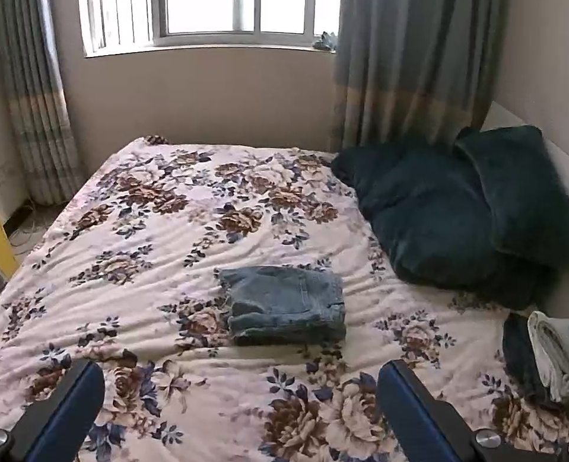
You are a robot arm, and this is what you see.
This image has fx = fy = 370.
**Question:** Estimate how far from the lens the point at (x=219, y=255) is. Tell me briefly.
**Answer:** About 1.15 m.

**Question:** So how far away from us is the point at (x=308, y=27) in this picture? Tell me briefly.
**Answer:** Estimated at 1.80 m.

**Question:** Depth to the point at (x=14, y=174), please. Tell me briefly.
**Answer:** About 1.92 m from the camera.

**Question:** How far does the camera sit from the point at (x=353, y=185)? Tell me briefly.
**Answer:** It's roughly 1.55 m from the lens.

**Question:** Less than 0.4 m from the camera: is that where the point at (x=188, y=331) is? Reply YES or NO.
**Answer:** NO

